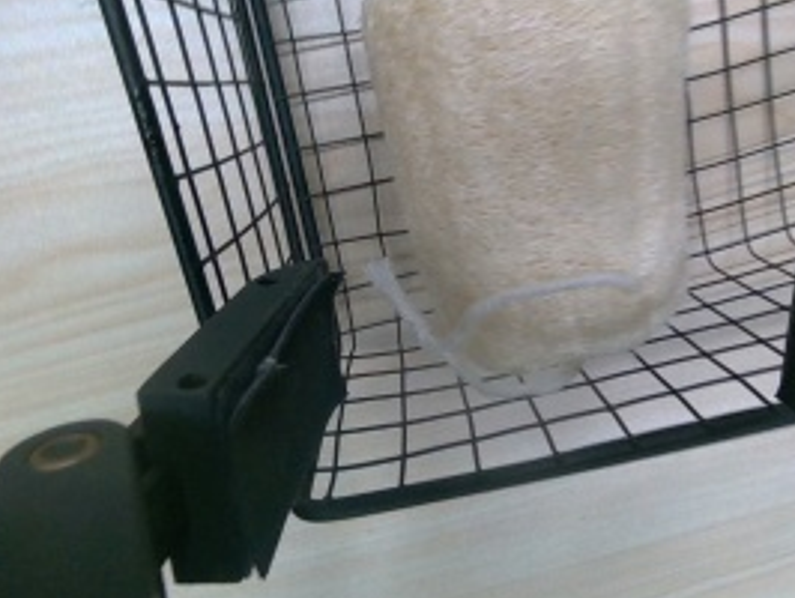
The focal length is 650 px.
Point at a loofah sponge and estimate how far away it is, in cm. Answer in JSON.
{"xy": [527, 46], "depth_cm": 11.0}
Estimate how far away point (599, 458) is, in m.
0.108
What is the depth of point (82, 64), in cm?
15.6
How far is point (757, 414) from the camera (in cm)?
11.3
